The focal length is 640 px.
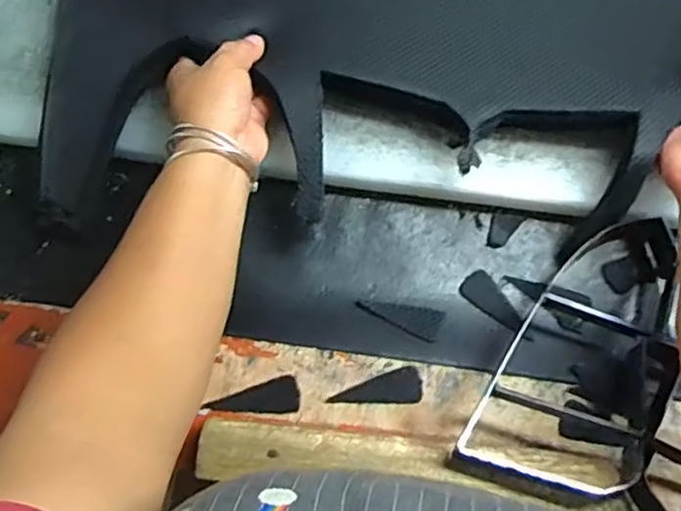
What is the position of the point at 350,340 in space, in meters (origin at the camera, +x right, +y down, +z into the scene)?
(0.008, 0.067, 0.505)

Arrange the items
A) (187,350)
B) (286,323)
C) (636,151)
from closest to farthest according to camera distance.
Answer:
(187,350)
(636,151)
(286,323)

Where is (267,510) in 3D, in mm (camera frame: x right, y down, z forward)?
(-31, 110, 276)

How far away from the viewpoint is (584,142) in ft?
1.660

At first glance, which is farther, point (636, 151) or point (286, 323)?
point (286, 323)

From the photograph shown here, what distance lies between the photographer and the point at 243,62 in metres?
0.467

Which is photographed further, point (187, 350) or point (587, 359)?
point (587, 359)

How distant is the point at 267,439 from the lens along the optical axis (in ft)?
1.463

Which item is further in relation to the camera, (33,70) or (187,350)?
(33,70)

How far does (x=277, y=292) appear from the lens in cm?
51.7

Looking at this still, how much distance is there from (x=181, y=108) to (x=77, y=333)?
0.566ft

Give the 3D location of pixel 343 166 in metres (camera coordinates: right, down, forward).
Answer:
(0.003, -0.071, 0.515)

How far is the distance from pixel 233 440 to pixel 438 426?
0.155 metres

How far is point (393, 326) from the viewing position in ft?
1.673

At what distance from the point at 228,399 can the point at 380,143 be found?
23.6 centimetres

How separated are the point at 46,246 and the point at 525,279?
0.397 meters

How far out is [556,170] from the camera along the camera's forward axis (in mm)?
512

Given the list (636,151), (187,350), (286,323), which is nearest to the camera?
(187,350)

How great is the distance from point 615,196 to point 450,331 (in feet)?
0.524

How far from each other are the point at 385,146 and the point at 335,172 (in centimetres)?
4.8

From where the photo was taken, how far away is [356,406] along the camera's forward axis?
0.489 m

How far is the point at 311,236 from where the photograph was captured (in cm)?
53.1

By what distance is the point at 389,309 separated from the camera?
0.516m
